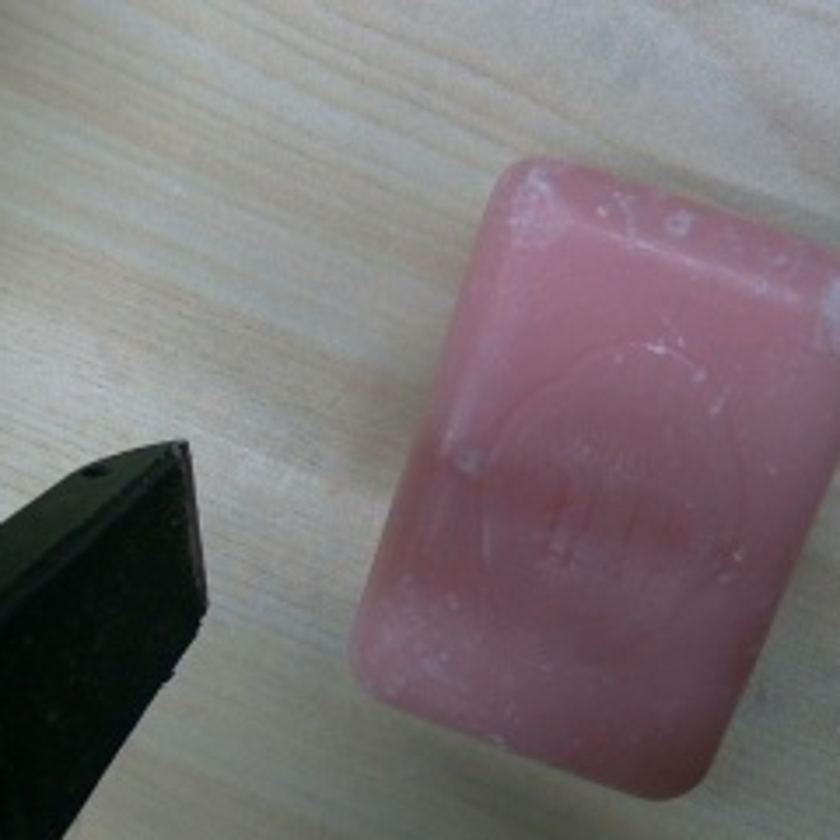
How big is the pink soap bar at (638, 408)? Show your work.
Physical size: about 7.4 cm
Endpoints: (515, 747), (711, 208)
Size in pixels = sqrt((711 - 515)^2 + (747 - 208)^2) = 574 px
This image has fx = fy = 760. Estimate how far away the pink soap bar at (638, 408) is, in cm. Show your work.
Depth = focal length * physical size / size in pixels = 760 * 7.4 / 574 = 9.8 cm
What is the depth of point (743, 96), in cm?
11.3
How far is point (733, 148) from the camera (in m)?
0.115
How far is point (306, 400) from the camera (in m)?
0.126
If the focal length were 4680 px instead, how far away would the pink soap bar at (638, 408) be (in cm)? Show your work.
Depth = focal length * physical size / size in pixels = 4680 * 7.4 / 574 = 60.3 cm
